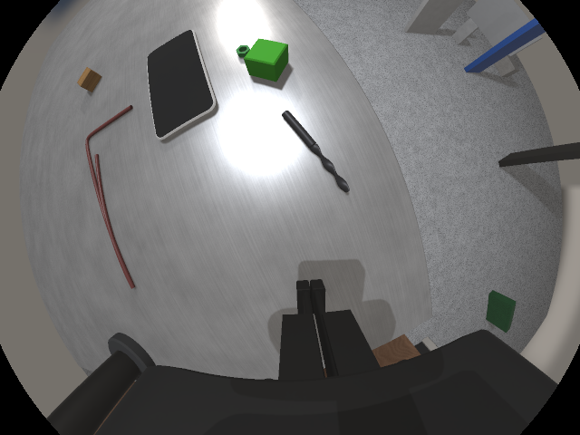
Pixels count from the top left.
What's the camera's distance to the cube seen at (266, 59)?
Around 121 millimeters

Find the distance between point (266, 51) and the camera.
Around 120 millimeters

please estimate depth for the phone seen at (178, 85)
Around 142 millimeters

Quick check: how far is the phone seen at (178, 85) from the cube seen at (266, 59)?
Around 93 millimeters

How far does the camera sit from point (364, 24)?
Around 859 millimeters

